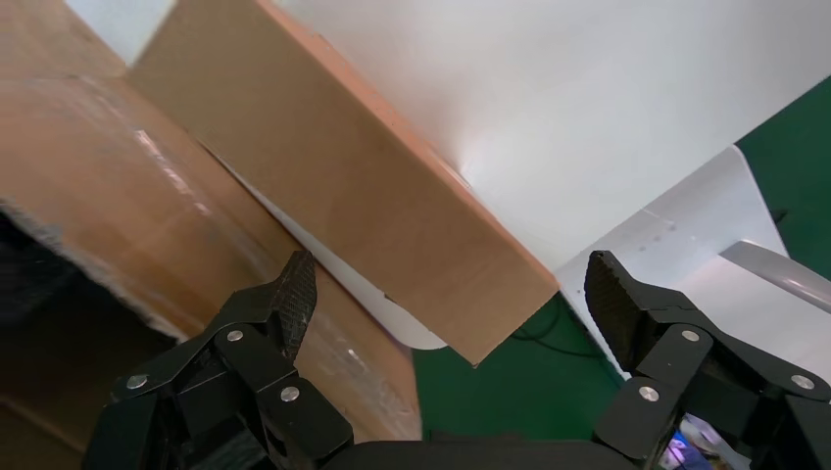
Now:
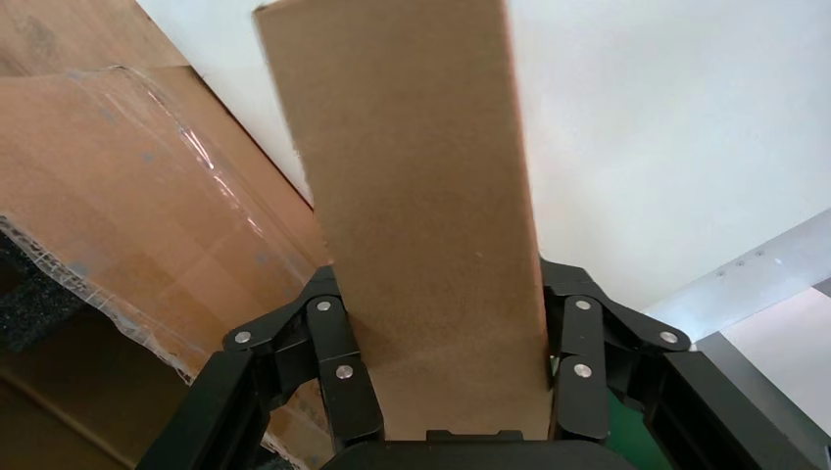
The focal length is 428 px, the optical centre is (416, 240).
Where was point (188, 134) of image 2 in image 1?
[141, 134]
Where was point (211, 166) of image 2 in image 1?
[162, 160]
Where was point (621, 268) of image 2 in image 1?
[535, 236]
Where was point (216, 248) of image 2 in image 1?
[169, 223]
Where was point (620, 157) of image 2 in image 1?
[521, 138]
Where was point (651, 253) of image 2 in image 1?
[557, 220]
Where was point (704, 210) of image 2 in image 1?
[595, 180]
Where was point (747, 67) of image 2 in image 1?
[611, 59]
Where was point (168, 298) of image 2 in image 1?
[130, 257]
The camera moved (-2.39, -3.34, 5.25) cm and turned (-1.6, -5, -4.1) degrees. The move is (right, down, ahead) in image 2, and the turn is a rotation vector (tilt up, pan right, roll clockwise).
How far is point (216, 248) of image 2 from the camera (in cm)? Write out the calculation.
Match in image 1: (169, 223)
Lens distortion: small
Corrected for the turn = (169, 223) rotated by (1.6, 5, 4.1) degrees = (218, 196)
Parallax in y = 196 - 248 = -52 px
Pixels from centre = 196 - 240 = -44 px
Depth = (focal length * move down - pixels from centre * move ahead) / parallax = (428 * (-3.34) - (-44) * 5.25) / (-52) = (-1429.52 - (-231)) / (-52) = -1198.52 / (-52) = 23.0 cm
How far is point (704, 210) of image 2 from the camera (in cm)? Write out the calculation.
Match in image 1: (595, 180)
Lens distortion: small
Corrected for the turn = (595, 180) rotated by (1.6, 5, 4.1) degrees = (646, 180)
Parallax in x = 646 - 704 = -58 px
Pixels from centre = 646 - 416 = 230 px
Depth = (focal length * move right - pixels from centre * move ahead) / parallax = (428 * (-2.39) - 230 * 5.25) / (-58) = (-1022.92 - 1207.5) / (-58) = -2230.42 / (-58) = 38.5 cm
